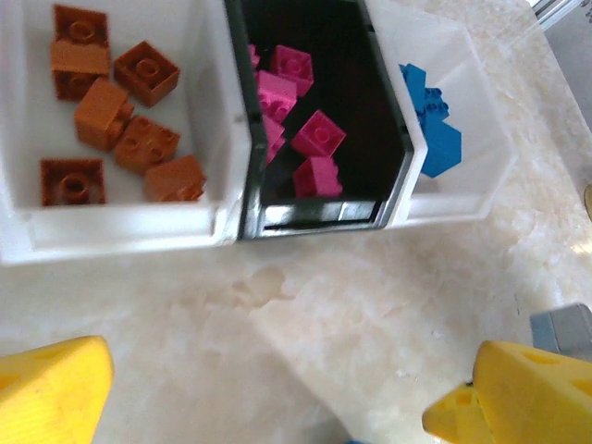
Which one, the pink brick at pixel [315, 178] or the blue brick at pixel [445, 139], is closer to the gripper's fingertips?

pink brick

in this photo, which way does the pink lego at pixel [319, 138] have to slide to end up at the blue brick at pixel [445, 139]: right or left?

right

